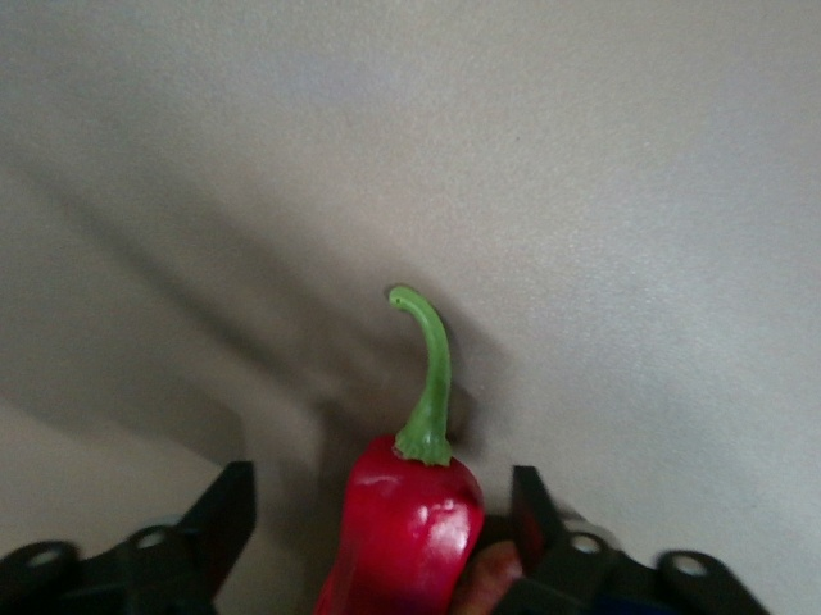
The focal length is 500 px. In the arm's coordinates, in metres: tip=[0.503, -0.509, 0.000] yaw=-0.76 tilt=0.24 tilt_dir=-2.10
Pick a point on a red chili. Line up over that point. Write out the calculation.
Red chili: pixel (404, 525)
Going straight down, the gripper lands at: (383, 500)
Error right in the image ≈ 0.006 m
Error up in the image ≈ 0.014 m (measured parallel to the ground, though from here the point appears below the landing spot)
Image right, in the arm's axes = (cos(yaw), sin(yaw)) = (cos(-0.76), sin(-0.76)) = (0.725, -0.689)
Image up, in the arm's axes = (-sin(yaw), cos(yaw)) = (0.689, 0.725)
Move = error right * image right + error up * image up = 0.006 * (0.725, -0.689) + 0.014 * (0.689, 0.725) = (0.014, 0.006) m
New position = tip + move = (0.503, -0.509) + (0.014, 0.006) = (0.517, -0.503) m
Distance to move = sqrt(0.014^2 + 0.006^2) = 0.015 m
Lined up before moving (within 0.02 m)? 0.015 < 0.02, so yes
